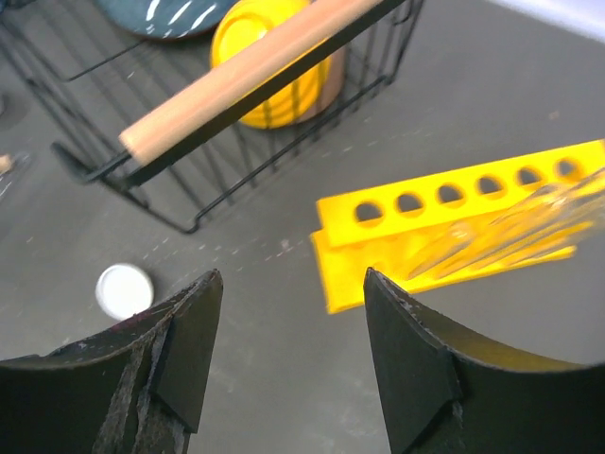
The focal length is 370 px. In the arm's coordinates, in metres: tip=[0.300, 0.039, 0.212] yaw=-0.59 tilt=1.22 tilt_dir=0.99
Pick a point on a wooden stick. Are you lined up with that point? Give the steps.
Wooden stick: pixel (168, 123)
Going straight down, the gripper lands at: (297, 327)
Offset right in the picture ≈ -0.061 m
Offset up in the picture ≈ 0.076 m
Picture right, in the arm's axes = (cos(yaw), sin(yaw)) = (cos(-0.59), sin(-0.59)) = (0.831, -0.556)
Picture up, in the arm's axes = (-sin(yaw), cos(yaw)) = (0.556, 0.831)
Move = offset right × picture right + offset up × picture up = -0.061 × (0.831, -0.556) + 0.076 × (0.556, 0.831) = (-0.008, 0.097) m
New position = tip + move = (0.300, 0.039) + (-0.008, 0.097) = (0.292, 0.136) m
Length of the move = √((-0.008)² + 0.097²) = 0.097 m
Lined up (within 0.02 m)? 0.097 ≥ 0.02, so no
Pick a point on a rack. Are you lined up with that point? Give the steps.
Rack: pixel (112, 78)
Going straight down, the gripper lands at: (297, 327)
Offset right in the picture ≈ -0.214 m
Offset up in the picture ≈ 0.272 m
Picture right, in the arm's axes = (cos(yaw), sin(yaw)) = (cos(-0.59), sin(-0.59)) = (0.831, -0.556)
Picture up, in the arm's axes = (-sin(yaw), cos(yaw)) = (0.556, 0.831)
Move = offset right × picture right + offset up × picture up = -0.214 × (0.831, -0.556) + 0.272 × (0.556, 0.831) = (-0.027, 0.345) m
New position = tip + move = (0.300, 0.039) + (-0.027, 0.345) = (0.273, 0.384) m
Length of the move = √((-0.027)² + 0.345²) = 0.346 m
Lined up (within 0.02 m)? 0.346 ≥ 0.02, so no
